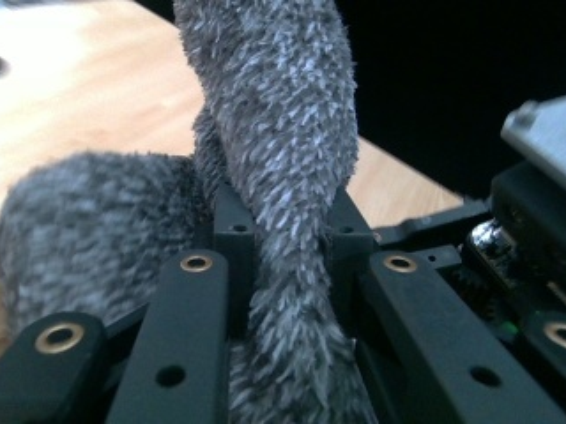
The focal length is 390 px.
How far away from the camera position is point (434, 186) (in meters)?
0.427

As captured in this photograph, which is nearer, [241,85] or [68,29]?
[241,85]

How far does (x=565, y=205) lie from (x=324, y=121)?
0.078 metres

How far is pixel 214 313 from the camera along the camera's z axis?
0.062 m

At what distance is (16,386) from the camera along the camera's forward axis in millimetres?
48

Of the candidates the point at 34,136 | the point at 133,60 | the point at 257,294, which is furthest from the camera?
the point at 133,60

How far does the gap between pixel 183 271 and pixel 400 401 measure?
4.5 centimetres

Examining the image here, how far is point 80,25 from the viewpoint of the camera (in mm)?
424

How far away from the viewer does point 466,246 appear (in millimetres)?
159

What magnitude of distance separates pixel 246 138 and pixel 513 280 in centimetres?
11.2

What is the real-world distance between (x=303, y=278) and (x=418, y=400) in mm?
34

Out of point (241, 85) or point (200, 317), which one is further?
point (241, 85)

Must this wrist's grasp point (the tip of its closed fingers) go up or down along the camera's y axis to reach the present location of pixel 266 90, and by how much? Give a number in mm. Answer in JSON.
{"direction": "up", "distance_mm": 26}

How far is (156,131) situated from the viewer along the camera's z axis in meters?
0.337

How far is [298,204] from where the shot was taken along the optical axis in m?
0.090

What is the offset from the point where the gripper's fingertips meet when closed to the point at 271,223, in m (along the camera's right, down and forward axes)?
(0.001, 0.007, -0.019)

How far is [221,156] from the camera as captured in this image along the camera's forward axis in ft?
0.384

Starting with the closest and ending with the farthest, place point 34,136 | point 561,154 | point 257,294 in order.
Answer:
point 257,294, point 561,154, point 34,136

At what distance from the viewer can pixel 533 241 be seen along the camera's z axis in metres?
0.128

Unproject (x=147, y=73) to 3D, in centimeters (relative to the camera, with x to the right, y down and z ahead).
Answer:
(-14.4, -14.8, 39.8)

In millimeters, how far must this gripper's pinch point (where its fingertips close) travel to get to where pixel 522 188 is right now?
81

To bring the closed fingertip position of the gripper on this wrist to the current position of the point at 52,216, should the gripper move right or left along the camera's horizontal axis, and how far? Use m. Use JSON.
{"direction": "left", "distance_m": 0.079}

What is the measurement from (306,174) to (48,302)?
93 millimetres

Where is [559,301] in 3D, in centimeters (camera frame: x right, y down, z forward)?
(9.2, 3.0, 13.5)

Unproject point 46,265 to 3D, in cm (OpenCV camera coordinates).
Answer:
(-8.0, 1.8, 12.3)

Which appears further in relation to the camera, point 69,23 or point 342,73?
point 69,23
